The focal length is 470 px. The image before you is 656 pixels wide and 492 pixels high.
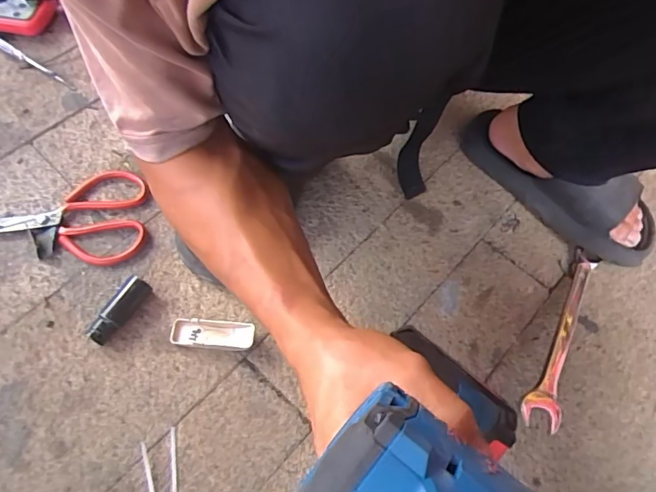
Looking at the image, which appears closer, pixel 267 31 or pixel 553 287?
pixel 267 31

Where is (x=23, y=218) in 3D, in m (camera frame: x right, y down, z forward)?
(-0.353, -0.032, 0.546)

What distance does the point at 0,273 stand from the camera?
0.517 metres

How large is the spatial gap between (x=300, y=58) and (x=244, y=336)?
13.35 inches

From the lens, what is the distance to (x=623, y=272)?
0.566m

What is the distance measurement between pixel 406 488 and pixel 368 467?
0.046 feet

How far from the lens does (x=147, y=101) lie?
1.003ft

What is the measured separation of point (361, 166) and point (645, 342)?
1.249 ft

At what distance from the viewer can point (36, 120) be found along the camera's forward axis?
60.9cm

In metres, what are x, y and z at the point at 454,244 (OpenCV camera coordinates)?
(0.151, -0.002, 0.572)

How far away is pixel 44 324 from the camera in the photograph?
19.38 inches

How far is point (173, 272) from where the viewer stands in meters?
0.531

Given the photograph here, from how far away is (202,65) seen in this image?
0.293m

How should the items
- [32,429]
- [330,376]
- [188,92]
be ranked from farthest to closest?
1. [32,429]
2. [188,92]
3. [330,376]

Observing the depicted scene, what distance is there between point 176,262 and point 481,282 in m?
0.352

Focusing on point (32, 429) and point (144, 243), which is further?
point (144, 243)

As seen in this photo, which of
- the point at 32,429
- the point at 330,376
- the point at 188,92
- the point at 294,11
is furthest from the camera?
the point at 32,429

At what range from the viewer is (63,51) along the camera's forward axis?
26.60 inches

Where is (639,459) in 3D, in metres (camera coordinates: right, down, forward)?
(0.311, 0.213, 0.477)

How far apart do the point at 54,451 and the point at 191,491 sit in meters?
0.135

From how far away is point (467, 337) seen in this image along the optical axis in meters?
0.521

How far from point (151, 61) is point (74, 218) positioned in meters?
0.338

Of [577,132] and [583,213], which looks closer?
[577,132]
